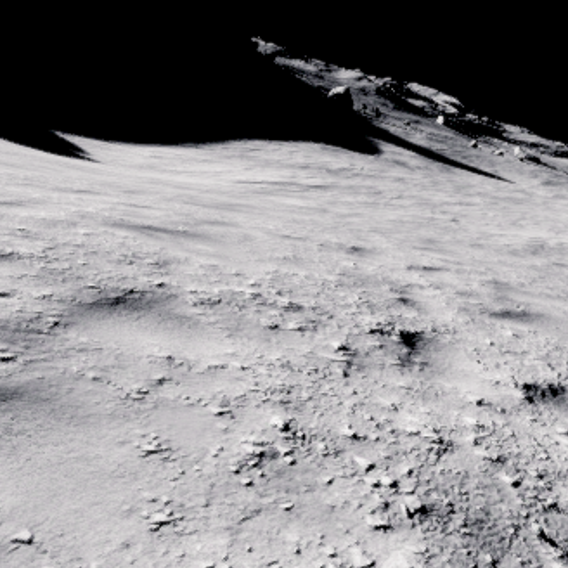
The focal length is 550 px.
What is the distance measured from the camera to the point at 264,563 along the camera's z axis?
5.77 ft

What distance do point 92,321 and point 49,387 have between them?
0.83 m

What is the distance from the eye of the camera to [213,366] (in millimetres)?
3023

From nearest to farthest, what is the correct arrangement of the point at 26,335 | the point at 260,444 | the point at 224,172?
1. the point at 260,444
2. the point at 26,335
3. the point at 224,172

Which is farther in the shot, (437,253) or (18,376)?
(437,253)

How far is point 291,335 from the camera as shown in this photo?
12.5 ft

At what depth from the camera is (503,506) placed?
2385 mm

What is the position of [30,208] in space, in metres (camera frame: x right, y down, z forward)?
(-2.47, -0.76, 5.59)

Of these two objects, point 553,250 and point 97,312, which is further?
point 553,250

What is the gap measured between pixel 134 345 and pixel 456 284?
205 inches

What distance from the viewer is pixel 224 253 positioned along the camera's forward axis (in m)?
5.76

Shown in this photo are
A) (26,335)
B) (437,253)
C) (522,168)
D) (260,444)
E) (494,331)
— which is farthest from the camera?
(522,168)

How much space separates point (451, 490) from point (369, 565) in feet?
2.29

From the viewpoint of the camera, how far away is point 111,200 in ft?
26.0

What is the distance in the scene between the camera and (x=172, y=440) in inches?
88.7

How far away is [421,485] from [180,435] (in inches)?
40.7

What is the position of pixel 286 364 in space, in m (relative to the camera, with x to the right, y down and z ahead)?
(0.02, 0.46, 3.29)

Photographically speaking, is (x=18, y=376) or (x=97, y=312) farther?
(x=97, y=312)

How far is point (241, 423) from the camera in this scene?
8.23 feet

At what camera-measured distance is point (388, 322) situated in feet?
15.5

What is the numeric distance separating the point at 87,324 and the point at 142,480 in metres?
1.39

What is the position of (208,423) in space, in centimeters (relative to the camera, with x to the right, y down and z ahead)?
(-31, 59, 244)

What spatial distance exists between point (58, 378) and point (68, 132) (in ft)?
94.0
